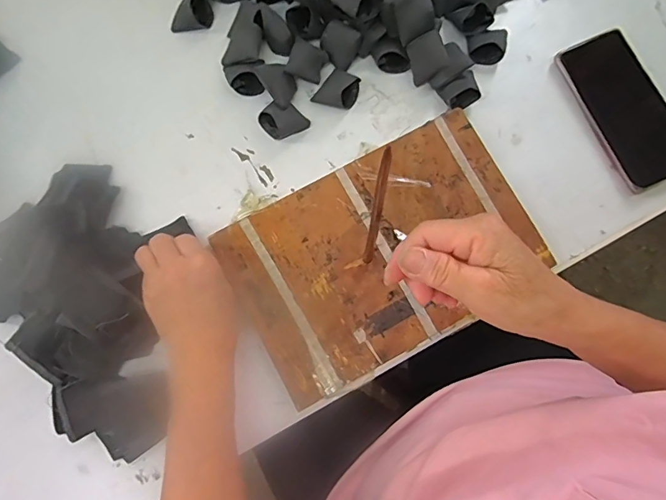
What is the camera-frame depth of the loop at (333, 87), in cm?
45.6
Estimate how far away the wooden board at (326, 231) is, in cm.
43.4
